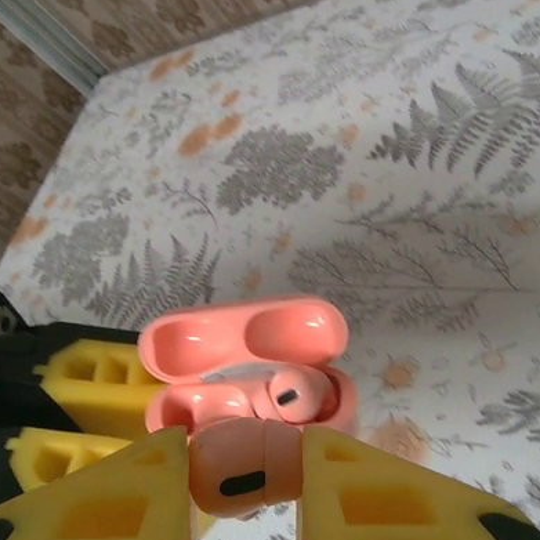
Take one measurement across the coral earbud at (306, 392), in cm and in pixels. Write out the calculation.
Actual span ≈ 1.8 cm
Endpoints: (271, 402), (333, 386)
Span in pixels = √((333 − 271)² + (402 − 386)²) = 64 px
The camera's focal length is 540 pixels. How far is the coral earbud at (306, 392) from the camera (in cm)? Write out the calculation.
Distance from the camera = focal length × actual span / span in pixels = 540 × 1.8 / 64 = 15.2 cm
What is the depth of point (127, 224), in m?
0.529
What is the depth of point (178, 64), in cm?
64.1
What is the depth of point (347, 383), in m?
0.154
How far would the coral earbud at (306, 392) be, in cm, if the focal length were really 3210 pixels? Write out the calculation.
Distance from the camera = focal length × actual span / span in pixels = 3210 × 1.8 / 64 = 90.3 cm
